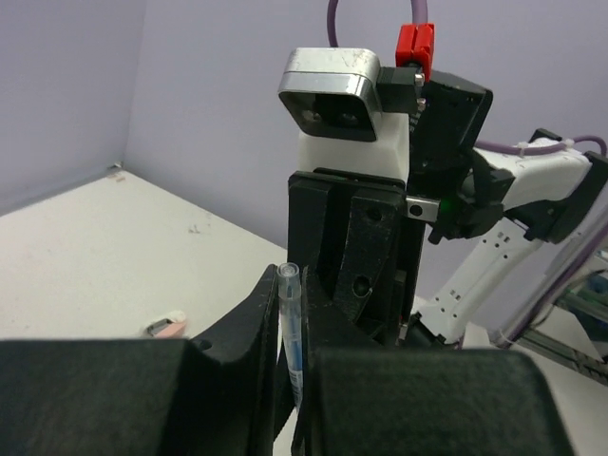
### depth from camera for point (361, 118)
Report lengths in cm. Digits only.
16.3

### depth of point (547, 28)
Report lengths in cm. Digits only.
61.8

### From where the camera stands, is point (308, 279) or point (467, 234) closer?
point (308, 279)

### Say whether point (494, 26) is located less than 200cm from the camera that shot this.
yes

### Guess how far point (537, 238) is from the lens. Report lengths in cm. Digits only.
47.2

### Point (417, 162): less than 10cm from camera?
no

### Measure how far point (547, 28) and point (537, 238) are from each other. Report lengths in cm. Digits only.
39.7

